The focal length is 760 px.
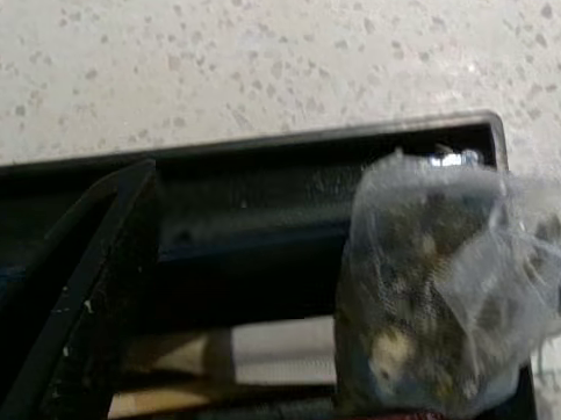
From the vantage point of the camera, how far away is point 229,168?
235mm

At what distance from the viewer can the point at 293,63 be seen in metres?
0.25

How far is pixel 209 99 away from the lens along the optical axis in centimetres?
25.1

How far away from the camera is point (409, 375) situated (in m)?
0.13

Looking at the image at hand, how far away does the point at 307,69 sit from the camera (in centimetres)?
24.6

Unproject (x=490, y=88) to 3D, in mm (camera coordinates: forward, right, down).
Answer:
(231, 66, -38)

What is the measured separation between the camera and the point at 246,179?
0.23 m

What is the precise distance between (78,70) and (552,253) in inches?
7.37

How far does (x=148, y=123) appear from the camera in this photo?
0.832 ft

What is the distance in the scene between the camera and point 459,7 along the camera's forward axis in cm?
23.8

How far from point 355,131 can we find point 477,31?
52 millimetres

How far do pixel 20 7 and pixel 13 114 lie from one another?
38mm

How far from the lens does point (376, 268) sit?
13.3cm

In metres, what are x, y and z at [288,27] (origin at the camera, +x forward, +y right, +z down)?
(0.250, 0.003, -0.060)

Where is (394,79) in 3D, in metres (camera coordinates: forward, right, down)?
(0.239, 0.037, -0.042)
